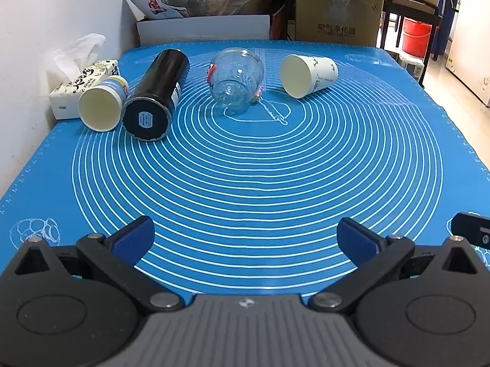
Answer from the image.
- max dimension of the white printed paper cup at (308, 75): 9.7 centimeters
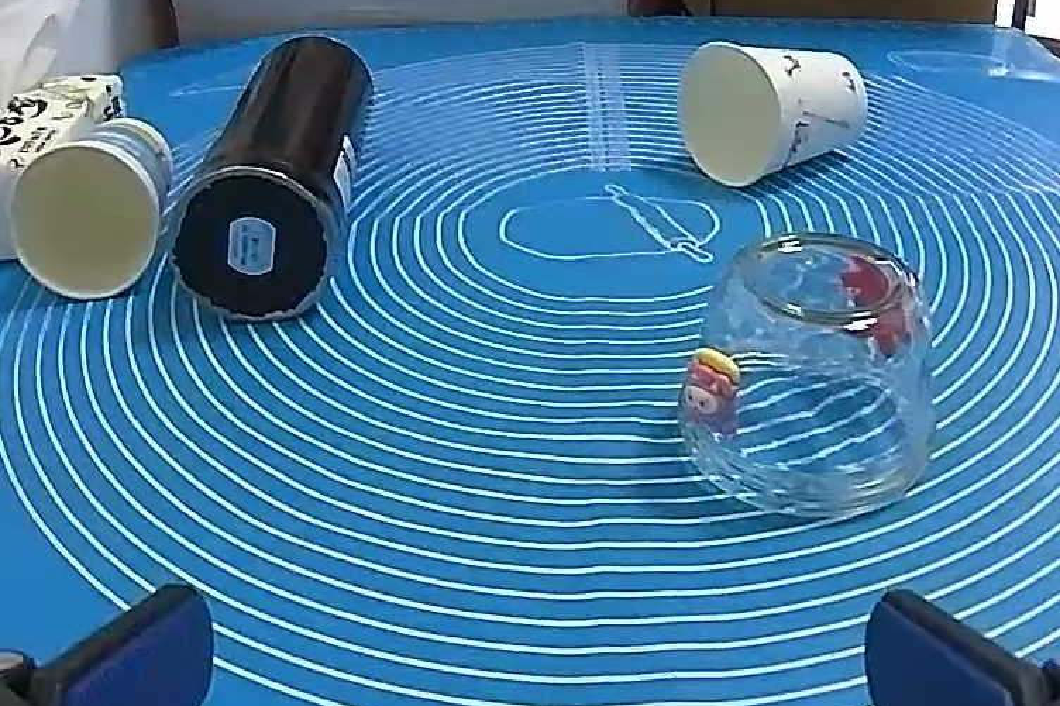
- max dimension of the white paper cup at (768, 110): 9.5 centimeters
